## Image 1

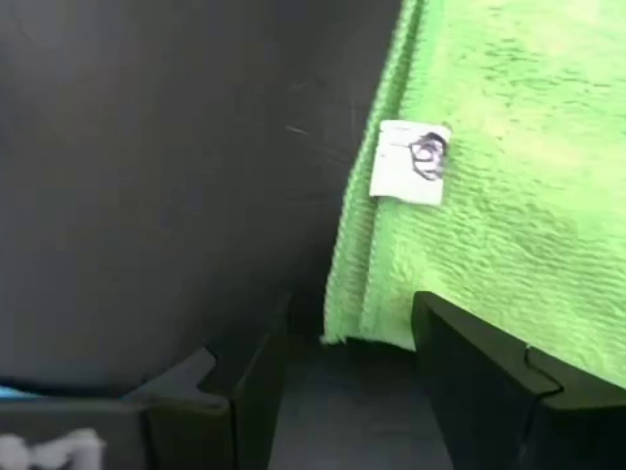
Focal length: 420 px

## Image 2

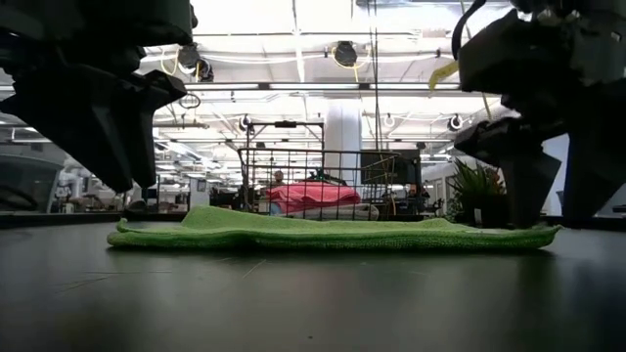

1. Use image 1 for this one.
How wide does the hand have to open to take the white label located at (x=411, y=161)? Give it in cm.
2.0 cm
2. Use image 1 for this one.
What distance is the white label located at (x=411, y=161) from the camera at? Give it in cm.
12.1 cm
